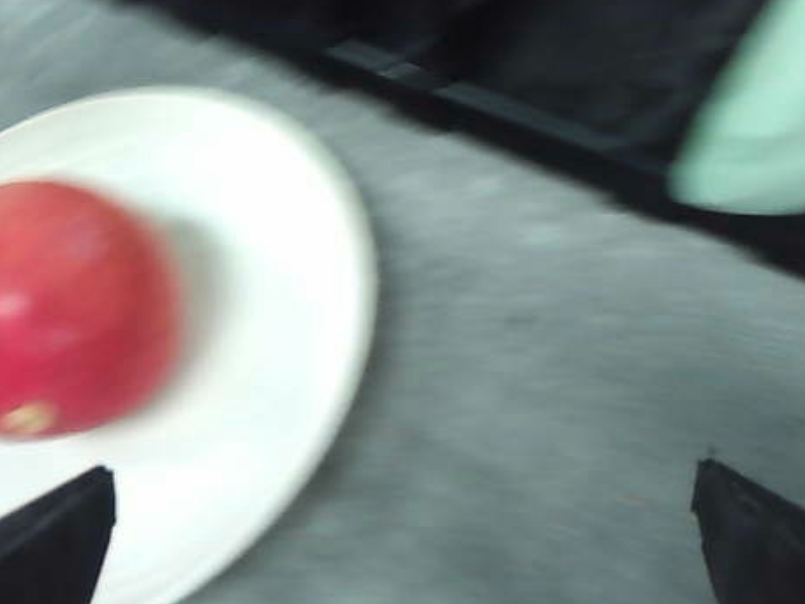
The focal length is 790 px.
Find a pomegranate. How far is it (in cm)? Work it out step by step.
Position in the image: (44, 293)
Edge pixels: (44, 182), (44, 435)
Size in pixels = 435 - 182 = 253 px
Real size ~ 7.3 cm
Distance = focal length * real size / size in pixels = 790 * 7.3 / 253 = 22.8 cm
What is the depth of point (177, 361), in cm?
27.8
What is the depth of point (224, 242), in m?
0.301
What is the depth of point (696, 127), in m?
0.246
